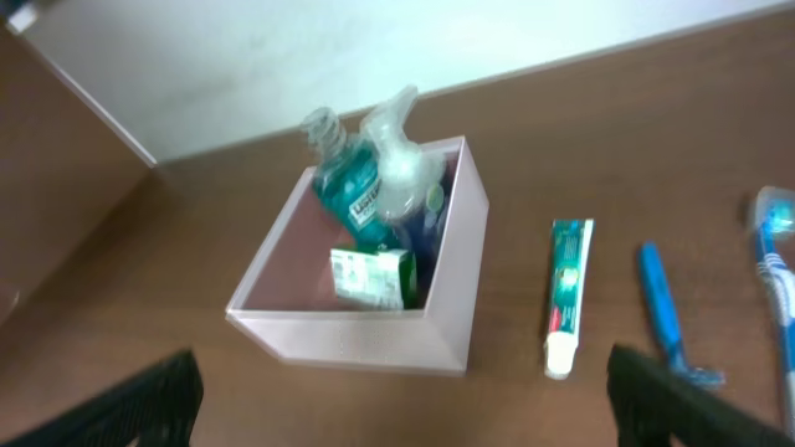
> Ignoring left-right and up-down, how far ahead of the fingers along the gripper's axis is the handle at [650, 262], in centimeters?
The handle at [650, 262]: 19.7 cm.
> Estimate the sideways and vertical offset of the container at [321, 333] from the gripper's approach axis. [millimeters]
To center the container at [321, 333] on the tool axis, the gripper moves 61 mm to the left and 151 mm down.
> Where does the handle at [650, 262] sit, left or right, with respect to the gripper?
Right, no doubt.
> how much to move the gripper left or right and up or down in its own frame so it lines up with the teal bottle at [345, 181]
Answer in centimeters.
The gripper should go 4.5 cm to the left and 4.6 cm down.
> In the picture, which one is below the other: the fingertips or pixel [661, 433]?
Pixel [661, 433] appears below the fingertips in the picture.
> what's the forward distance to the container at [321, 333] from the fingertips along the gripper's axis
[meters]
Estimated 0.192 m.
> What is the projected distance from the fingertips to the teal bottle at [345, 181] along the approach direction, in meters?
The teal bottle at [345, 181]: 0.272 m.
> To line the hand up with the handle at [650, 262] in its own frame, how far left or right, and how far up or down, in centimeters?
To center the handle at [650, 262] on the tool axis, the gripper moves 19.6 cm to the right and 8.5 cm down.
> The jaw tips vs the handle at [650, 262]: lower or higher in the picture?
In the picture, the jaw tips appear lower than the handle at [650, 262].
